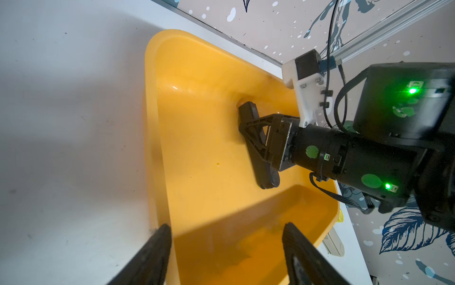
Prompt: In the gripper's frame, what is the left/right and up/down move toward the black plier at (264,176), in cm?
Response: 6.2 cm to the right, then 8.0 cm down

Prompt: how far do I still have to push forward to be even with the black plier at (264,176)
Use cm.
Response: 14.5 cm

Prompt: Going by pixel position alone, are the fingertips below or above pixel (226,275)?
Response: above

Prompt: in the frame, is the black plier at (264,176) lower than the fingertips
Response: no

